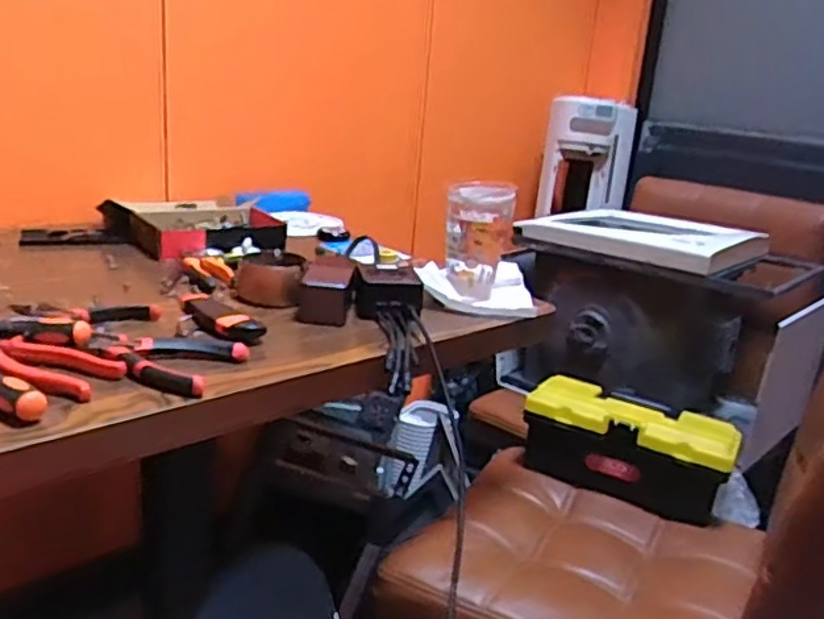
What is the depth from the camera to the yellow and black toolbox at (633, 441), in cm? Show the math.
Edges: (523, 409), (735, 470)
Actual size across the line of sight ≈ 33.0 cm
Size in the image = sqrt((735 - 523)^2 + (470 - 409)^2) = 221 px
Focal length ≈ 740 px
Distance = focal length * actual size / size in the image = 740 * 33.0 / 221 = 110.5 cm
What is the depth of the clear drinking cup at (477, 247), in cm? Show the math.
Edges: (484, 181), (477, 299)
Actual size across the line of sight ≈ 15.2 cm
Size in the image = sqrt((484 - 477)^2 + (299 - 181)^2) = 118 px
Distance = focal length * actual size / size in the image = 740 * 15.2 / 118 = 95.3 cm
